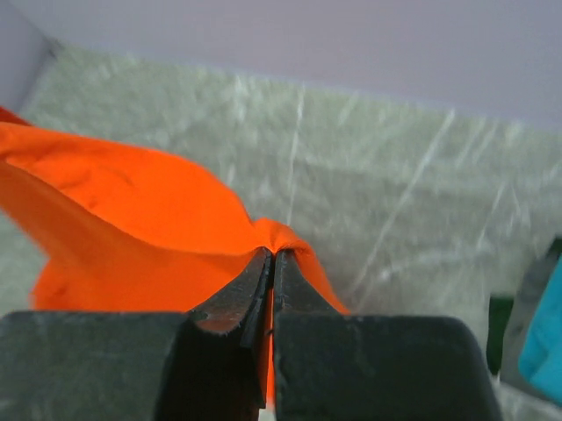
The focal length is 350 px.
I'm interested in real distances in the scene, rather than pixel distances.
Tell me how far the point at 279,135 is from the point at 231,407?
1.745ft

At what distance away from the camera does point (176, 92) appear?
2.060 ft

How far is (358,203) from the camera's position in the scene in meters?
0.517

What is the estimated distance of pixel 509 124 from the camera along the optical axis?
1.669 ft

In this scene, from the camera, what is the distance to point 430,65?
1.515 feet

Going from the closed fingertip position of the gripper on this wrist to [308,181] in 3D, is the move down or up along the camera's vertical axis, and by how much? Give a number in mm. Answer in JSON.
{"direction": "up", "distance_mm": 62}

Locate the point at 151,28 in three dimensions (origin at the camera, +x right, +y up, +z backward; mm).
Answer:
(-232, 307, -582)

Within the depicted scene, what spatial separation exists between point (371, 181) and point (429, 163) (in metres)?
0.090

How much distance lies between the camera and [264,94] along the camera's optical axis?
59.5cm

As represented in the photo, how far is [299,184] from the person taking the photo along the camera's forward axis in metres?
0.540

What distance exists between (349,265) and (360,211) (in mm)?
81

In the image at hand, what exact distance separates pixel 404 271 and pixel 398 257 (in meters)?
0.021

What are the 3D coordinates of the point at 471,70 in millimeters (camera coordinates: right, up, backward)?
(241, 182, -448)

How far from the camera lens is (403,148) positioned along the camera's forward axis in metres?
0.527

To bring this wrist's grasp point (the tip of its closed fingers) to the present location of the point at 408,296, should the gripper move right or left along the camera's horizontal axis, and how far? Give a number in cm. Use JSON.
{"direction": "right", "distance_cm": 17.1}

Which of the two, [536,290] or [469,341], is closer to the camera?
[469,341]

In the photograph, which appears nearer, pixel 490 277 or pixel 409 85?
pixel 490 277

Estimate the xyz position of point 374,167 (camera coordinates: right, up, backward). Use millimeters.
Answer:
(132, 64, -527)

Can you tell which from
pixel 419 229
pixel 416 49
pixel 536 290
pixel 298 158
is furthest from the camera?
pixel 298 158

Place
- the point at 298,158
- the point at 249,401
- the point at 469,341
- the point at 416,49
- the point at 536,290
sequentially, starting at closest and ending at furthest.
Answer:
the point at 469,341, the point at 249,401, the point at 536,290, the point at 416,49, the point at 298,158

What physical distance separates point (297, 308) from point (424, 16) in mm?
427

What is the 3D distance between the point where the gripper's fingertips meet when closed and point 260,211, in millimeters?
393

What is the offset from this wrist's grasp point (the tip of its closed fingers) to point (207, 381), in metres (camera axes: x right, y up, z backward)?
(-0.005, -0.004, 0.104)

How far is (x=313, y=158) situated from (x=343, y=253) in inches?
6.17

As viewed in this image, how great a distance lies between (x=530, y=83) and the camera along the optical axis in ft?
1.430

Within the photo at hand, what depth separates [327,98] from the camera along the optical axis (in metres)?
0.572
